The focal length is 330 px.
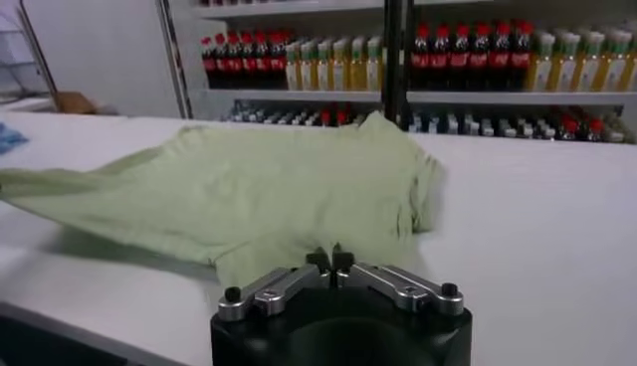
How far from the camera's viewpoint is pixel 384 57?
1.249 m

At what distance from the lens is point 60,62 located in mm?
2651

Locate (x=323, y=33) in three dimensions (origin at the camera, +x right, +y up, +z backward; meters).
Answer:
(0.009, 0.772, -1.655)

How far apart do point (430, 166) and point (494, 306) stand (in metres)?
0.275

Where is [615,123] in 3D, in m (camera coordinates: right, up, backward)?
(1.166, 0.250, -1.300)

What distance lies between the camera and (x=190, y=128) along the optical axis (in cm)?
77.2

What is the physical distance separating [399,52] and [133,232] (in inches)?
44.40

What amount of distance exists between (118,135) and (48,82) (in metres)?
2.732

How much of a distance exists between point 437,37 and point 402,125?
36.4cm

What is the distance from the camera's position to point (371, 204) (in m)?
0.450

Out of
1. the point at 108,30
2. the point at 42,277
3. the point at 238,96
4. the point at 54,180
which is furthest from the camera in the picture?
the point at 108,30

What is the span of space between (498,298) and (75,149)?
0.849 m

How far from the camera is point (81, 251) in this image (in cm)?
40.6

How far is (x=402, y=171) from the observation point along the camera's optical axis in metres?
0.531

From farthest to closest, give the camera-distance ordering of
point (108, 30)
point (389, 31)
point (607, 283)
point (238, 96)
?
point (108, 30), point (238, 96), point (389, 31), point (607, 283)

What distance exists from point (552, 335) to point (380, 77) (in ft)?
4.115

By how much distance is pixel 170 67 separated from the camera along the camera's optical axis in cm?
238.9

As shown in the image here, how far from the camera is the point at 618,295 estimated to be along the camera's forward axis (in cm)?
30.6

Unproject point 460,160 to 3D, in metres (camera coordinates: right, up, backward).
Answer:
(0.241, 0.046, -0.574)

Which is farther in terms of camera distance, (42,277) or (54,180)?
(54,180)

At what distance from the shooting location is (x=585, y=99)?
46.74 inches

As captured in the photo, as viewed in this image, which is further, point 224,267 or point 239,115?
point 239,115

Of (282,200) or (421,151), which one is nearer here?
(282,200)
